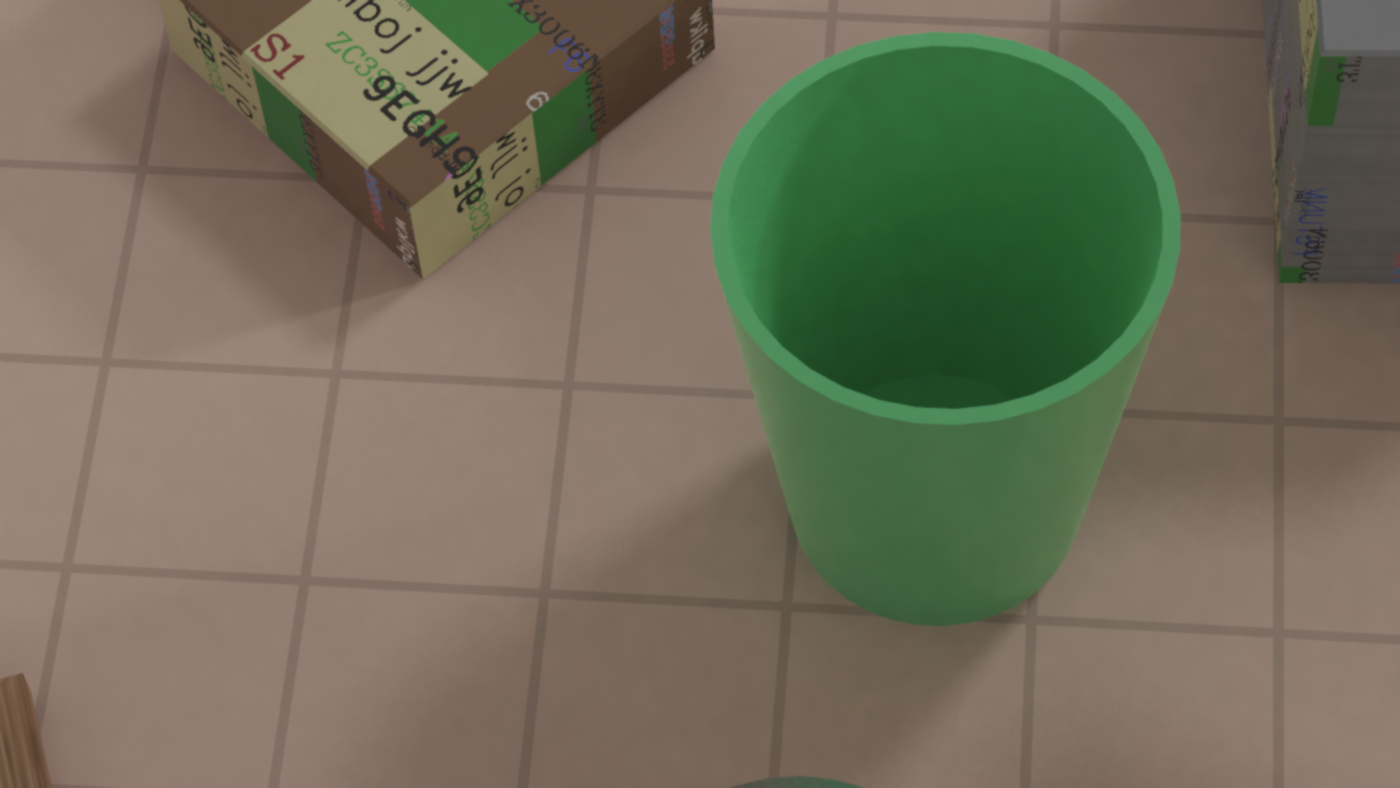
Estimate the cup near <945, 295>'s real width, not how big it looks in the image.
7.6 cm
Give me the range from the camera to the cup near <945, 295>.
70.1 cm
